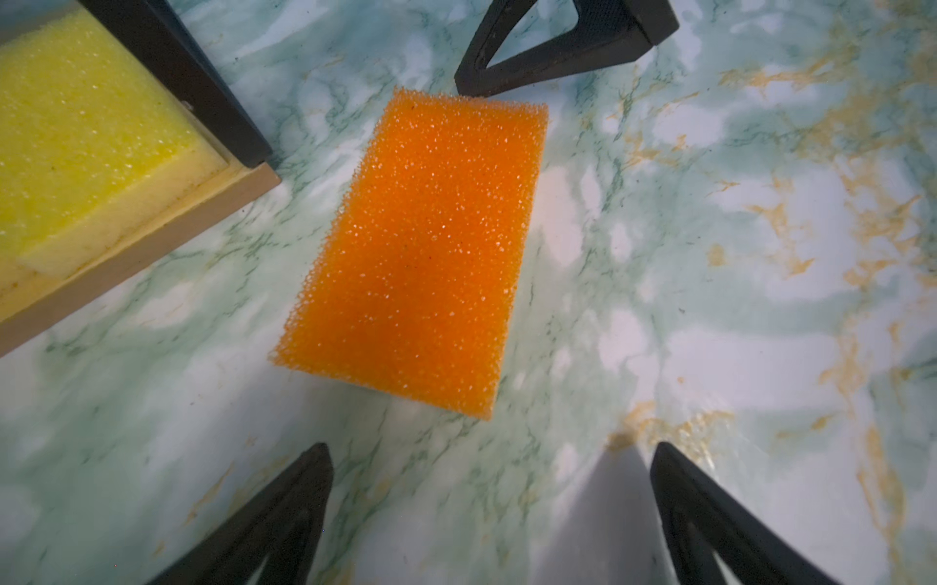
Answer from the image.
If the photo were a map with north at the top, would the orange sponge located at (401, 313) be south of the yellow sponge located at (105, 153)? yes
To widen the gap between the yellow sponge located at (105, 153) and the orange sponge located at (401, 313) by nudging only the orange sponge located at (401, 313), which side of the orange sponge located at (401, 313) do you touch, left or right, in the camera's view? left
To keep the orange sponge located at (401, 313) from colliding with the yellow sponge located at (105, 153), which sideways direction in the image should it not be moved, right or left? left
